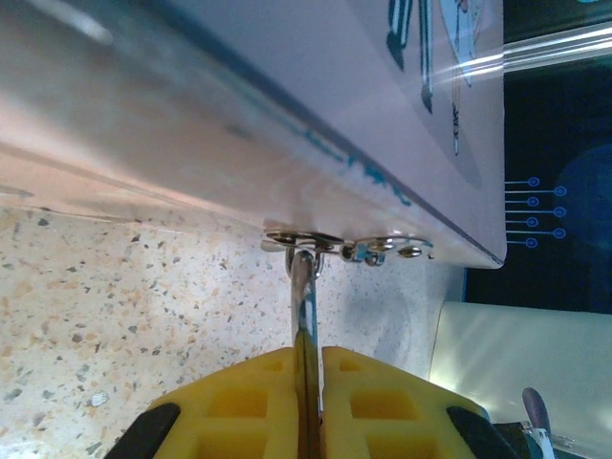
How far from the surface at (513, 377) is the surface at (534, 220)? I need it in centimeters. Roughly is fine. Return JSON.
Answer:
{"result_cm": 35}
Work out how far the surface at (34, 401) is from the camera's viewpoint. I need it in centimeters. Roughly is fine. Return JSON.
Answer:
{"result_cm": 9}
Need depth of the surface at (593, 89) from the camera. I need it in centimeters. Roughly is fine. Return JSON.
Answer:
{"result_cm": 65}
In this picture, how far from the camera is the surface at (534, 220)? I need it in centimeters. Roughly is fine. Return JSON.
Answer:
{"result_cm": 63}
Compute the depth of the surface at (30, 342) in camera coordinates. I need it in centimeters. Roughly is fine. Return JSON.
Answer:
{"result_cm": 9}
Nearer to camera: the surface at (513, 377), or the surface at (273, 323)? Return JSON.
Answer:
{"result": "surface at (273, 323)"}
Checking: how far is the surface at (584, 54) from my camera right now? I need it in centimeters. Roughly is fine. Return JSON.
Answer:
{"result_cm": 65}
